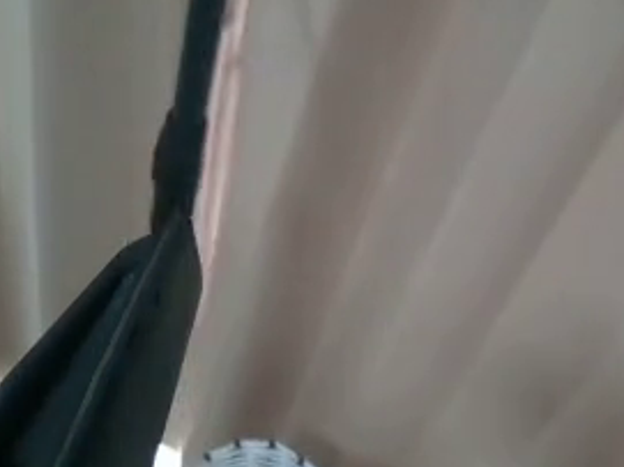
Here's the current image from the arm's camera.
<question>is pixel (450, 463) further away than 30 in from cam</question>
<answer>yes</answer>
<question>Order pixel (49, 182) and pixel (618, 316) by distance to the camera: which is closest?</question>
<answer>pixel (618, 316)</answer>
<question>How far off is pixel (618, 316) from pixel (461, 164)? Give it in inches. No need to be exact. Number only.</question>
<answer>9</answer>
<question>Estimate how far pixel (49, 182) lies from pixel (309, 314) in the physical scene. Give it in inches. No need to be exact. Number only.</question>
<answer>12</answer>
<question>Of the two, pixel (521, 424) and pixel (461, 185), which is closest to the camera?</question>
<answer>pixel (461, 185)</answer>
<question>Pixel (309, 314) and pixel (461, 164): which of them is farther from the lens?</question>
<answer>pixel (309, 314)</answer>
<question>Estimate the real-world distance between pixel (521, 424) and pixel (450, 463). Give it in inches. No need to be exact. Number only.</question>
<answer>6</answer>
